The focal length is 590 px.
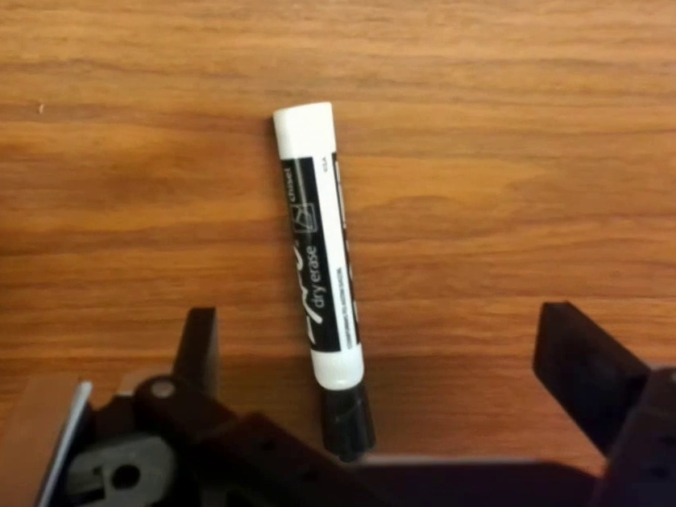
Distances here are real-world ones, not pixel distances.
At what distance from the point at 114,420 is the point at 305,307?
0.323 feet

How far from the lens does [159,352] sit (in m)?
0.205

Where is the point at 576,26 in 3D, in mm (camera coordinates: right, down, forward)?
(79, -76, 209)

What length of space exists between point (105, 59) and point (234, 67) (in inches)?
1.66

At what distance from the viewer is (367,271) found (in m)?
0.212

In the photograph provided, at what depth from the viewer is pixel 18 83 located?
0.184 meters

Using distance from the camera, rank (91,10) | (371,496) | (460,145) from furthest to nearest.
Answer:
(460,145) > (91,10) > (371,496)

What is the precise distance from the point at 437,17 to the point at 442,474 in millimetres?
158

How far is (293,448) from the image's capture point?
0.292 ft

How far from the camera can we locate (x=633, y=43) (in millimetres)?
213

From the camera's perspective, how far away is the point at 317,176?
191 mm

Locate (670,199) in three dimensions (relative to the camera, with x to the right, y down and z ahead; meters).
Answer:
(0.117, -0.019, 0.224)

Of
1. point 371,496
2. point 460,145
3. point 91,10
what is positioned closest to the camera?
point 371,496

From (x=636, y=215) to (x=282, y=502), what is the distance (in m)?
0.188

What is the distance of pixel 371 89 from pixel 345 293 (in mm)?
69

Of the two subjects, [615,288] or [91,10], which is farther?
[615,288]

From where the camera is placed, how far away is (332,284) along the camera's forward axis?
196 millimetres

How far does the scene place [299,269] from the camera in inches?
7.84

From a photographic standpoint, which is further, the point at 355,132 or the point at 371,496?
the point at 355,132

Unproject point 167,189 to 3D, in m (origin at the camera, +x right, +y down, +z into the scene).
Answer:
(-0.058, -0.022, 0.197)

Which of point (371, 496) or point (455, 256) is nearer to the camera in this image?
point (371, 496)

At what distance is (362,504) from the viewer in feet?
0.255

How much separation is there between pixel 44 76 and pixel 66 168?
0.099ft
